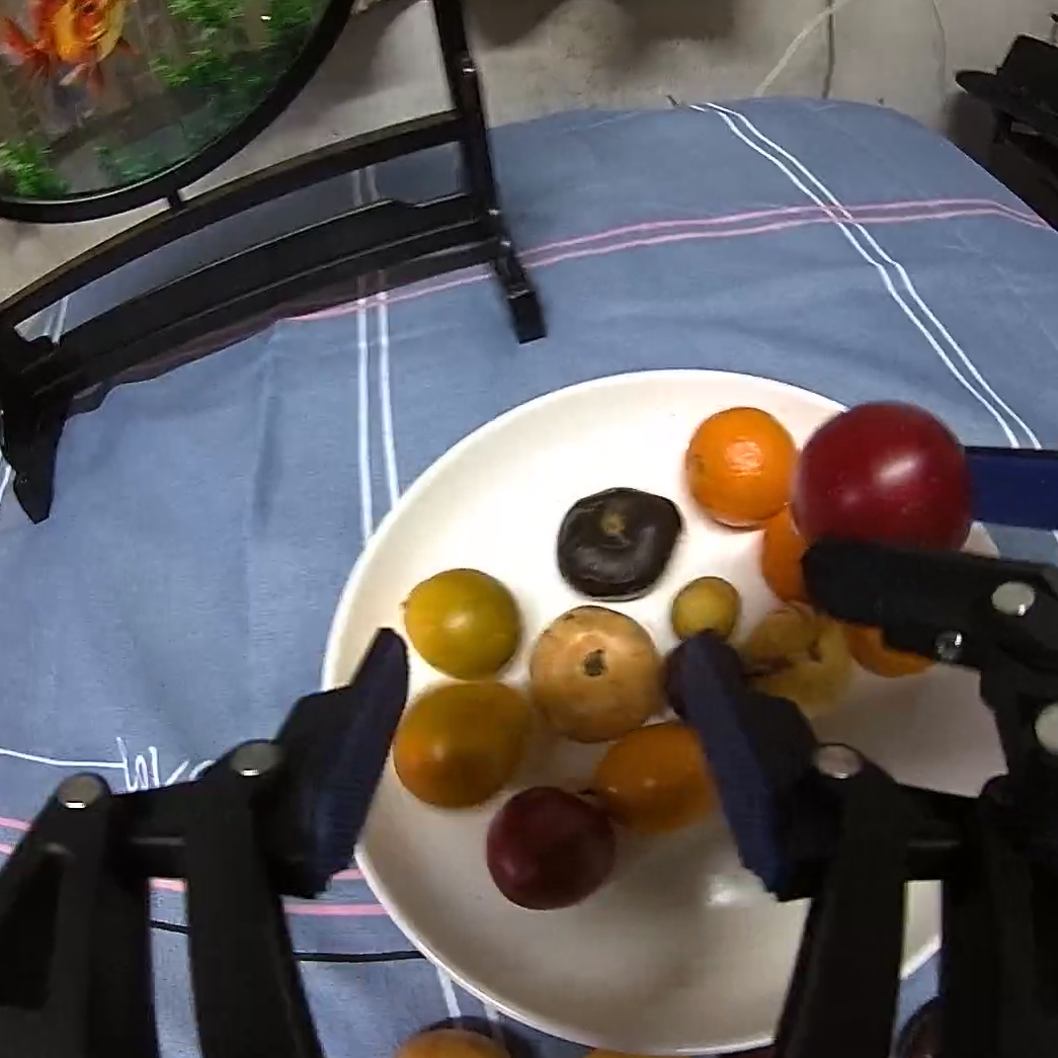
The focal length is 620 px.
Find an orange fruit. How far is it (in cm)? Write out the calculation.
Pixel: (743, 457)
Opposite edges: (729, 525), (749, 408)
Apparent size = sqrt((749 - 729)**2 + (525 - 408)**2) = 119 px
Real size ~ 4.5 cm
Distance from the camera = focal length * real size / apparent size = 620 * 4.5 / 119 = 23.4 cm
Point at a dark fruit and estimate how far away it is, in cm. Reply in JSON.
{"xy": [552, 845], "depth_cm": 15.2}
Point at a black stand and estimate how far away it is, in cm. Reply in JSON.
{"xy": [34, 379], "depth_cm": 31.3}
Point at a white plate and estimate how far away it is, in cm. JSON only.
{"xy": [675, 960], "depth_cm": 15.1}
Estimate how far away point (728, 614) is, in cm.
20.5
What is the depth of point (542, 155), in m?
0.437
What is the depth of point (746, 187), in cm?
37.7
